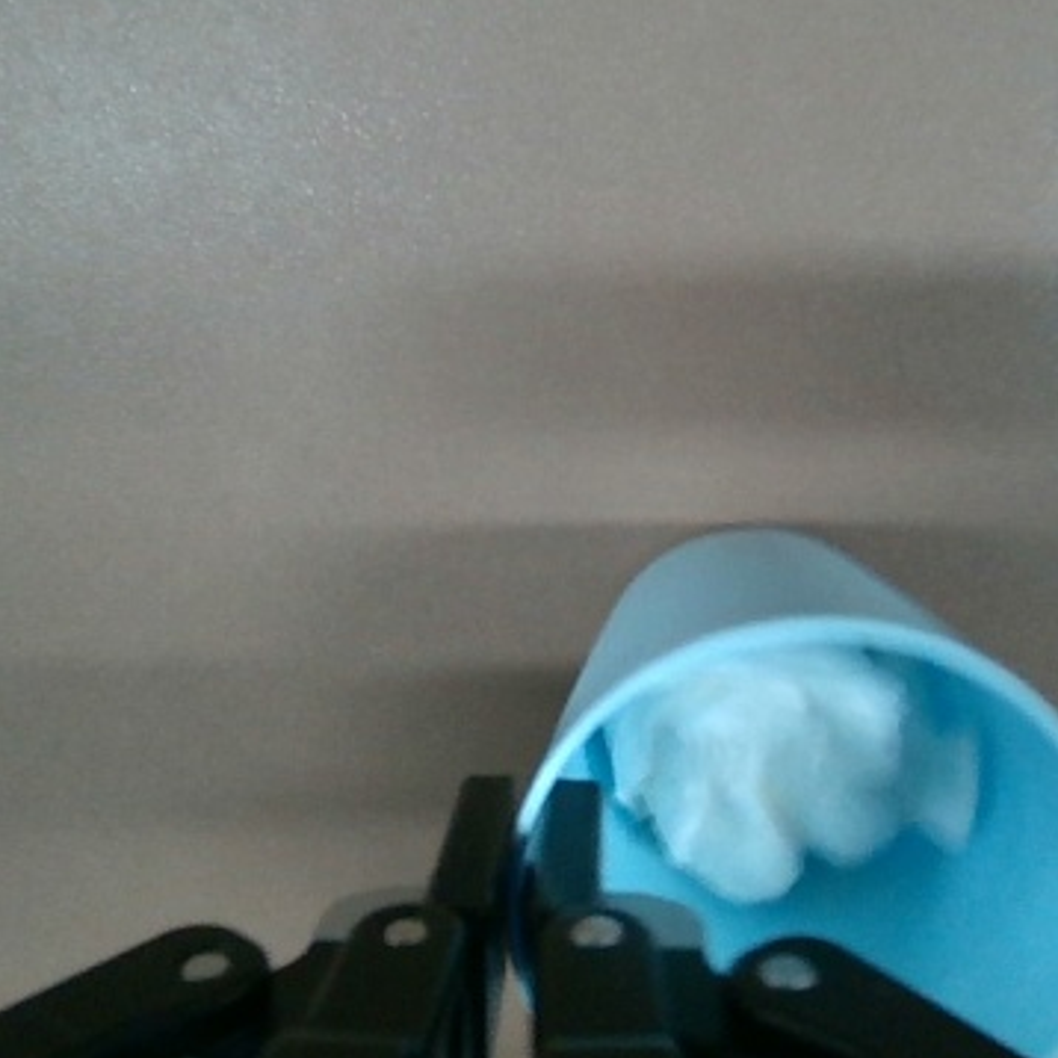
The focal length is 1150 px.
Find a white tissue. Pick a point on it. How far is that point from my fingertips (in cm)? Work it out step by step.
Where the fingertips would meet: at (528, 889), depth ≈ 16.4 cm
White tissue: at (784, 755), depth ≈ 19.2 cm
Ahead = object depth - fingertip depth = 19.2 - 16.4 = 2.8 cm
Right of the fingertips ≈ 4.1 cm
Down from the fingertips ≈ -1.2 cm
Distance = √(ahead² + right² + down²) = √(2.8² + 4.1² + (-1.2)²) = 5.1 cm
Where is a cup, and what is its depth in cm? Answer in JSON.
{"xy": [1000, 929], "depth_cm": 16.4}
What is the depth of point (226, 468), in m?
0.21
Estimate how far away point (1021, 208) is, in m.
0.21
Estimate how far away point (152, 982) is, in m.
0.11
